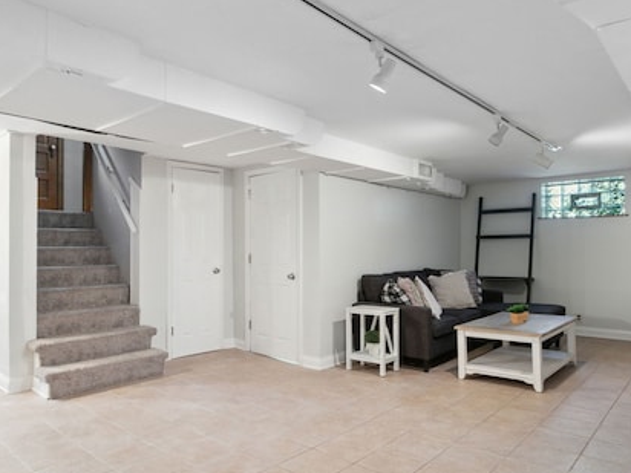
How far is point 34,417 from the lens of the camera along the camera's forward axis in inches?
127

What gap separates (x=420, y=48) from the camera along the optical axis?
2457 millimetres

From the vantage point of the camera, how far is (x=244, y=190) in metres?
5.44

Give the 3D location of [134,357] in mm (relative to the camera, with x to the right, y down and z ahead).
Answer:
(-1628, 1085, 4120)

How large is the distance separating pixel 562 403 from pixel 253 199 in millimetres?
3583

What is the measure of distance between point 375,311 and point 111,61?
10.7 feet

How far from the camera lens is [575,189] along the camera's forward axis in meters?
6.73

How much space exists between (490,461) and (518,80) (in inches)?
89.3

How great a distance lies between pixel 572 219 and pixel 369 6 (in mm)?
5821

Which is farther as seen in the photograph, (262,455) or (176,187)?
(176,187)

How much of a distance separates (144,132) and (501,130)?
2.70m

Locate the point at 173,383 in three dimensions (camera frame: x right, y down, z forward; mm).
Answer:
(-1251, 1297, 4059)

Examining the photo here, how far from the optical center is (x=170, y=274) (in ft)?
16.3

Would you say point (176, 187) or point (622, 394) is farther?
point (176, 187)

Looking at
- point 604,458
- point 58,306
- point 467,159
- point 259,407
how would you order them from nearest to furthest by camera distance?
point 604,458
point 259,407
point 58,306
point 467,159

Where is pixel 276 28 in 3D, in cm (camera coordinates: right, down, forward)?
(-19, -97, 221)

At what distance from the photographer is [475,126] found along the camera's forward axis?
4024 millimetres

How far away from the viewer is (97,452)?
106 inches

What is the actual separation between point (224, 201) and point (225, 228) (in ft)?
1.07

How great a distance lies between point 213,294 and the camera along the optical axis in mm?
5354

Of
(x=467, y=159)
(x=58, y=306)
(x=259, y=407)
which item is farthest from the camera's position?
(x=467, y=159)

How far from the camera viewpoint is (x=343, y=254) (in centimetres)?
510
